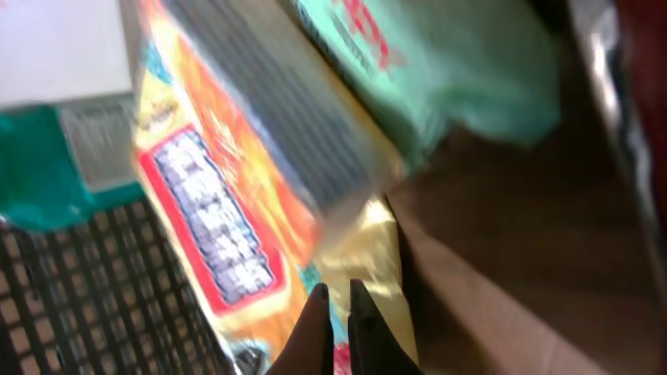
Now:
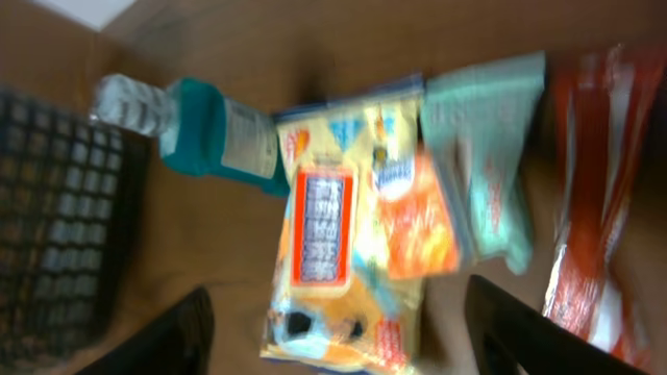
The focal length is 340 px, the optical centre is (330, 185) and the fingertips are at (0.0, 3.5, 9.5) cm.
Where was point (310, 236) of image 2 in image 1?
[205, 236]
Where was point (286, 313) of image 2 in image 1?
[232, 355]
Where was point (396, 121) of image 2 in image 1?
out of view
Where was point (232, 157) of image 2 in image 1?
[101, 176]
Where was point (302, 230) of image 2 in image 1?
[190, 233]
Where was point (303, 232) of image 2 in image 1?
[193, 235]
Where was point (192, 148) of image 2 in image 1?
[10, 204]
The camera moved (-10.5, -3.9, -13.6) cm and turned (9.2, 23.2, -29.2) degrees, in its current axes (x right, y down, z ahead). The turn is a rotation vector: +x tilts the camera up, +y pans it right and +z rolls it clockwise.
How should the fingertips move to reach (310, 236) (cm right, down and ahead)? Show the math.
Match in image 1: (205, 236)
Lens distortion: small
Corrected for the turn = (205, 236) rotated by (-9.2, -23.2, 29.2) degrees = (-22, 182)
Parallax in x = -22 − 310 = -332 px
Pixels from centre = -22 − 330 = -352 px
Depth = (focal length × move right − pixels from centre × move ahead) / parallax = (340 × (-10.5) − (-352) × (-13.6)) / (-332) = (-3570 − 4787.2) / (-332) = -8357.2 / (-332) = 25.2 cm
Right of the camera = (x − centre x) × depth / focal length = (310 − 330) × 25.2 / 340 = -1.5 cm
Down from the camera = (y − centre y) × depth / focal length = (236 − 185) × 25.2 / 340 = 3.8 cm
From the fingertips = (right, down, depth) − fingertips = (-1.5, 3.8, 25.2) − (0.0, 3.5, 9.5) = (-1.5, 0.3, 15.7) cm
Is that point where the fingertips would close? no
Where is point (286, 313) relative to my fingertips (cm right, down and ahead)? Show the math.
Match in image 1: (232, 355)
Lens distortion: small
Corrected for the turn = (232, 355) rotated by (-9.2, -23.2, 29.2) degrees = (-97, 351)
Parallax in x = -97 − 286 = -383 px
Pixels from centre = -97 − 330 = -427 px
Depth = (focal length × move right − pixels from centre × move ahead) / parallax = (340 × (-10.5) − (-427) × (-13.6)) / (-383) = (-3570 − 5807.2) / (-383) = -9377.2 / (-383) = 24.5 cm
Right of the camera = (x − centre x) × depth / focal length = (286 − 330) × 24.5 / 340 = -3.2 cm
Down from the camera = (y − centre y) × depth / focal length = (313 − 185) × 24.5 / 340 = 9.2 cm
From the fingertips = (right, down, depth) − fingertips = (-3.2, 9.2, 24.5) − (0.0, 3.5, 9.5) = (-3.2, 5.7, 15.0) cm
Is that point where the fingertips would close? no
